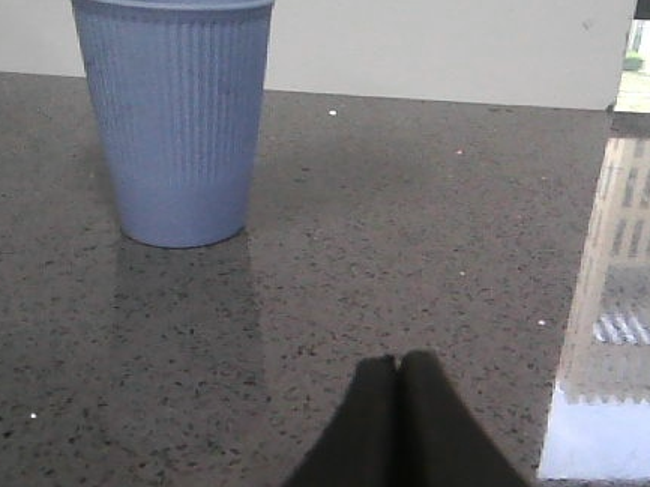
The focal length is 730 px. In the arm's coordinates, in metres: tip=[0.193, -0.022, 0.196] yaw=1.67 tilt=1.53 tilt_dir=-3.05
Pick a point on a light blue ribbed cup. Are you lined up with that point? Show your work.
Light blue ribbed cup: pixel (173, 44)
Spot straight below the gripper: below the image
Offset right in the image: about -0.085 m
Offset up in the image: about 0.185 m
Image right, in the arm's axes = (cos(yaw), sin(yaw)) = (cos(1.67), sin(1.67)) = (-0.099, 0.995)
Image up, in the arm's axes = (-sin(yaw), cos(yaw)) = (-0.995, -0.099)
Move = offset right * image right + offset up * image up = -0.085 * (-0.099, 0.995) + 0.185 * (-0.995, -0.099) = (-0.176, -0.103) m
Target = tip + move = (0.193, -0.022) + (-0.176, -0.103) = (0.017, -0.125) m
Length of the move = sqrt((-0.176)^2 + (-0.103)^2) = 0.204 m
Lined up (within 0.02 m)? 0.204 >= 0.02, so no
